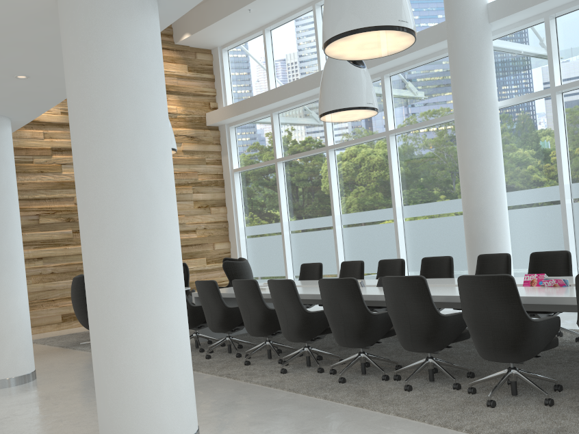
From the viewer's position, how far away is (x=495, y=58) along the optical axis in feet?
31.6

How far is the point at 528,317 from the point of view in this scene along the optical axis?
420 cm

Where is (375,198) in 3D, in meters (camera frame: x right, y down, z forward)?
(1.66, -0.36, 11.69)

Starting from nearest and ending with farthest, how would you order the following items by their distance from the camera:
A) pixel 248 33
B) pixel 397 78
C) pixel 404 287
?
pixel 404 287 < pixel 397 78 < pixel 248 33

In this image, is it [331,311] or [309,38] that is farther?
[309,38]

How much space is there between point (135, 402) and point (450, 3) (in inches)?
302

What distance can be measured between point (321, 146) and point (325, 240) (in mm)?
1961

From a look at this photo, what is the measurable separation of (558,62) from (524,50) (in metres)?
0.62

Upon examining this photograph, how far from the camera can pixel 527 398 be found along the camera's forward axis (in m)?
4.43

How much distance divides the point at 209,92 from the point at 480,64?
7508mm

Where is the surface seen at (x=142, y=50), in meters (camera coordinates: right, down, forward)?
(-0.96, -1.09, 4.05)

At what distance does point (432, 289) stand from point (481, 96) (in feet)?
13.5

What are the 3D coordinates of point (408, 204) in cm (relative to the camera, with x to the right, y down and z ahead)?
(218, -23, 1110)

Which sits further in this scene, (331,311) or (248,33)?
(248,33)

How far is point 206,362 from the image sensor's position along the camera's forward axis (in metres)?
7.12

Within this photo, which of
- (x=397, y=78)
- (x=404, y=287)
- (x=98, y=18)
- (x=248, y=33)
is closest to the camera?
(x=98, y=18)

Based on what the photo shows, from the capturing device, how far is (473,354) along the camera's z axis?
20.1 ft

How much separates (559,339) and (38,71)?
5.88 metres

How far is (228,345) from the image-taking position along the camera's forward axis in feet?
24.7

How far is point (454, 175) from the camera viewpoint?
10.3 metres

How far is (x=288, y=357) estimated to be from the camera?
6.44 meters

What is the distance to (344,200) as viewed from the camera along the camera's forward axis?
1231 cm
